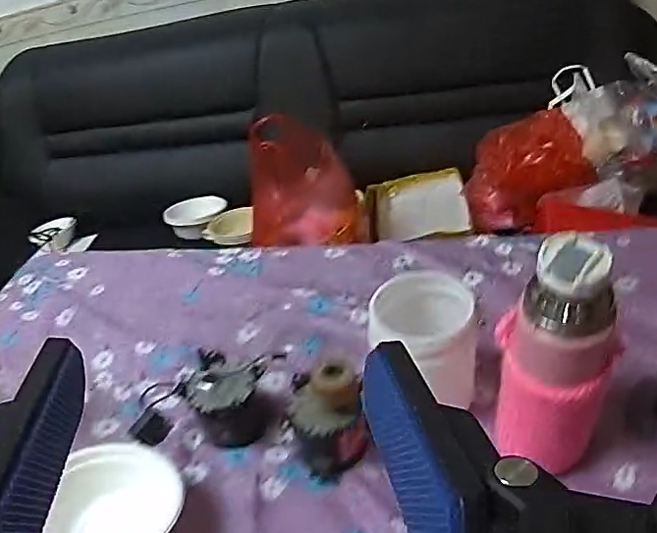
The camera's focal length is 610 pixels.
Input: I'm trying to tell which is farther from the camera, the spot at (x=382, y=94) or the spot at (x=310, y=164).
Output: the spot at (x=382, y=94)
Input: How far is the spot at (x=565, y=237) from me, looking through this camera?
Output: 36 centimeters
Input: How far apart, point to point, are the spot at (x=46, y=52) and the spot at (x=382, y=94)?
Output: 98 centimeters
Input: Say the depth of the spot at (x=46, y=52).
Output: 153 centimeters
Input: From the camera's viewpoint, is the spot at (x=426, y=187) closer in than the spot at (x=349, y=217)?
Output: no
Input: Depth to the spot at (x=146, y=204), please.
Output: 150 centimeters
Input: What distance is there between the spot at (x=146, y=204) and the spot at (x=565, y=237)?
Output: 130 centimeters
Input: What's the straight distance from the spot at (x=426, y=187) over to the spot at (x=349, y=217)?
Output: 33 centimeters
